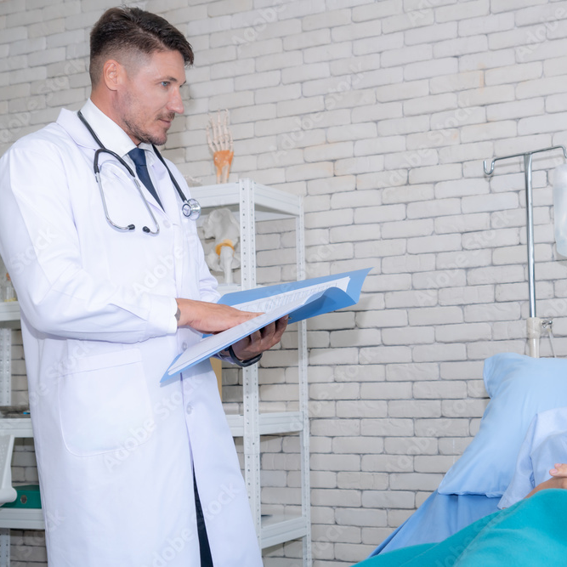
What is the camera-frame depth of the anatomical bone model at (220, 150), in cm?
323.6
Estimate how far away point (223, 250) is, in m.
2.99
